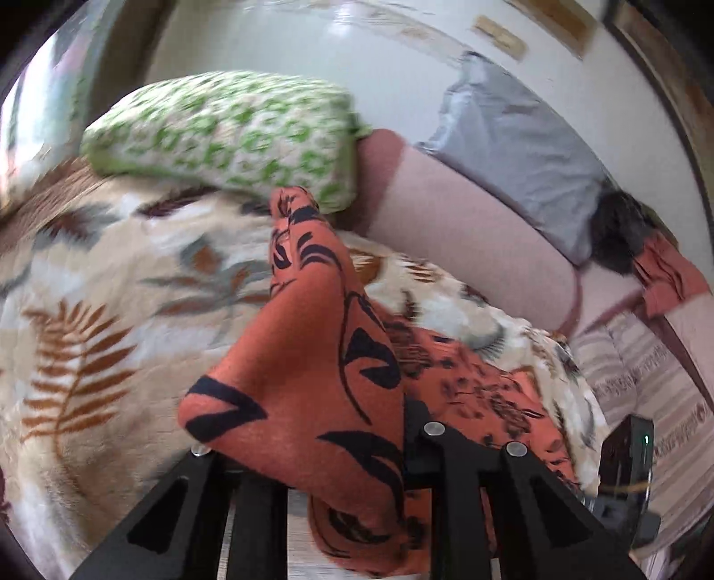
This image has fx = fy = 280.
Give a pixel on a pink bolster, and its distance along the optical axis in metres.
=> <469, 241>, 0.549 m
Tell me how far into the scene the green-and-white patterned pillow near <222, 133> sits, measured from the camera.
=> 0.309 m
Locate a grey cloth and estimate the distance from the camera (metres).
=> <522, 147>, 0.531 m
